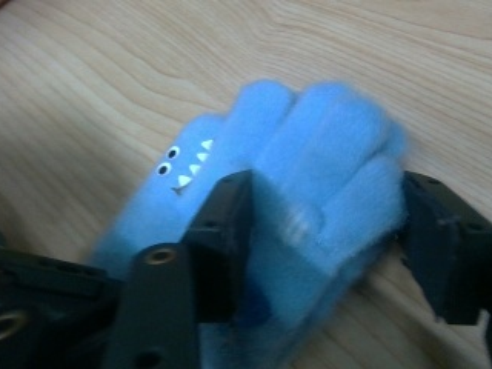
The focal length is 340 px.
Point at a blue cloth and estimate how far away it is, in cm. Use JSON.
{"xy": [317, 142], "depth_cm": 9.0}
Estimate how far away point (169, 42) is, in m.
0.162
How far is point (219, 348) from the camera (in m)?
0.077
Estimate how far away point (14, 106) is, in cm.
16.3
